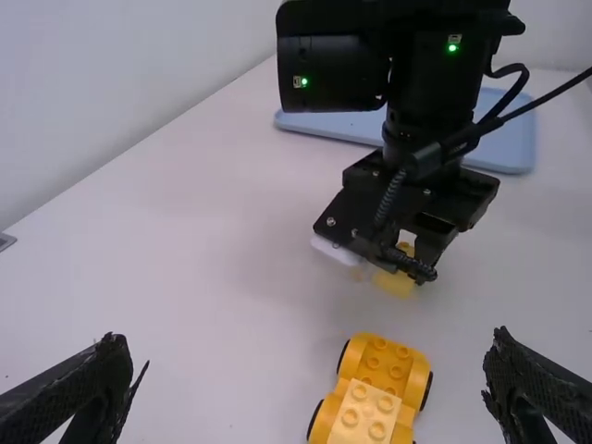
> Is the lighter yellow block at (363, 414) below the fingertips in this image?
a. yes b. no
a.
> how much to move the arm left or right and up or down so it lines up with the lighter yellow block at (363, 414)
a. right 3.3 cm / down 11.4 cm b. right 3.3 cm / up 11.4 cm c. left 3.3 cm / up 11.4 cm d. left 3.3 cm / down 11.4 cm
a.
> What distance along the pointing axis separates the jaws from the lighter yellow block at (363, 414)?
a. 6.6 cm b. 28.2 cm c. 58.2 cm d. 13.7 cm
a.
